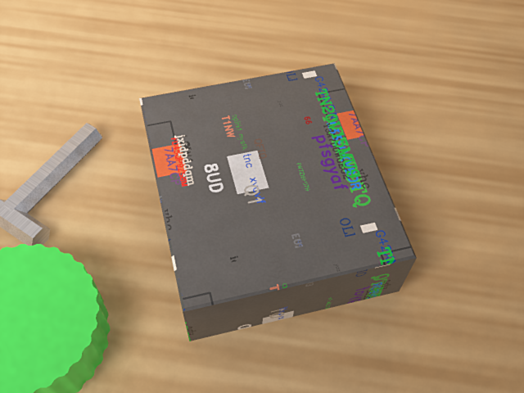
[request] Depth reading at the hex key at x=42, y=186?
[reply] 0.236 meters.
[request] Depth-wise, which is further back, the spot at pixel x=100, y=268 or the spot at pixel x=220, y=282?
[reply] The spot at pixel x=100, y=268.
[request] The box at x=272, y=201 is less than 0.1 meters from camera, true?
[reply] No.
[request] The spot at pixel x=322, y=145 is how far from the camera?
[reply] 0.222 meters.
[request] Give me the direct distance from the box at x=272, y=201 to the hex key at x=42, y=186.
[reply] 0.089 meters.
[request] Is distance camera to the spot at pixel x=184, y=313 smaller than 0.15 meters?
[reply] No.
[request] Work out how far the spot at pixel x=299, y=295 is from the camera's viewpoint.
[reply] 0.203 meters.
[request] The spot at pixel x=293, y=58 farther than the spot at pixel x=246, y=286 by?
[reply] 0.087 meters.
